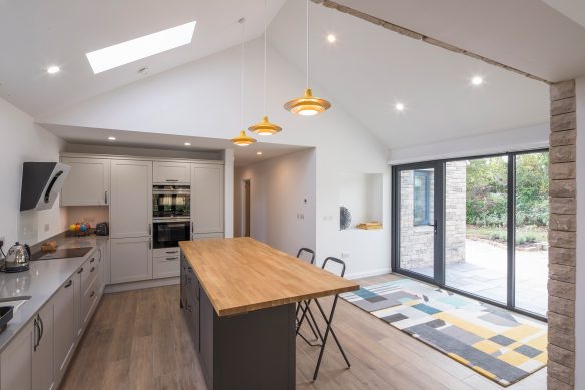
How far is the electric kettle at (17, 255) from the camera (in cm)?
249.0
